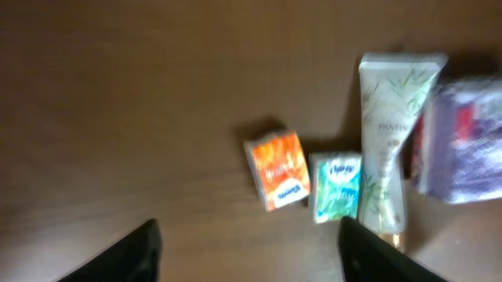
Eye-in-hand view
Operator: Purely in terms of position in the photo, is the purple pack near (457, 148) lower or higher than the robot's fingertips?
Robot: In the photo, the purple pack near (457, 148) appears higher than the robot's fingertips.
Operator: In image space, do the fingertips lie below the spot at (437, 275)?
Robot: No.
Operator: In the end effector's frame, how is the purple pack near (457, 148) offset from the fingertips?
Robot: It's 20.5 cm right, 4.4 cm down and 15.2 cm forward.
